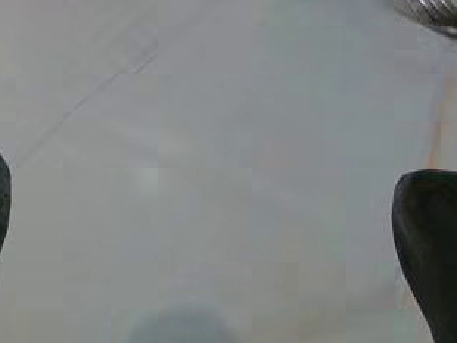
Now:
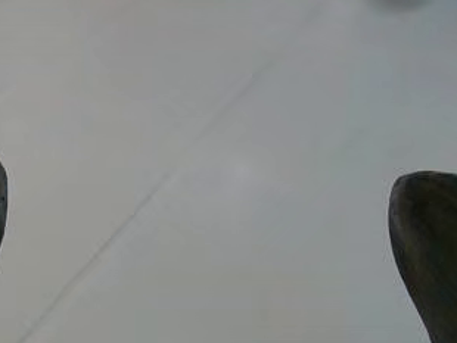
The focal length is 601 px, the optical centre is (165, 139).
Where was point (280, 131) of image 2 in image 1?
[183, 93]
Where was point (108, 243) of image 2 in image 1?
out of view
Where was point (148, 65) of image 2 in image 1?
[52, 23]
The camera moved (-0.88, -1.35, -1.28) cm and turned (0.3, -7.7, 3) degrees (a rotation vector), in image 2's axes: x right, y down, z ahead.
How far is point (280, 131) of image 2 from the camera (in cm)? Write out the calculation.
Match in image 1: (183, 93)
Lens distortion: small
Corrected for the turn = (183, 93) rotated by (-0.3, 7.7, -3) degrees = (262, 93)
Parallax in y = 93 - 131 = -38 px
Pixels from centre = 93 - 139 = -46 px
Depth = (focal length · move down - pixels from centre · move ahead) / parallax = (601 · (-1.35) - (-46) · (-1.28)) / (-38) = (-811.35 - 58.88) / (-38) = -870.23 / (-38) = 22.9 cm
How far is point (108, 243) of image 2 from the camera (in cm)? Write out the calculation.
Match in image 1: out of view, so can't triangulate
Depth ≈ 18.6 cm
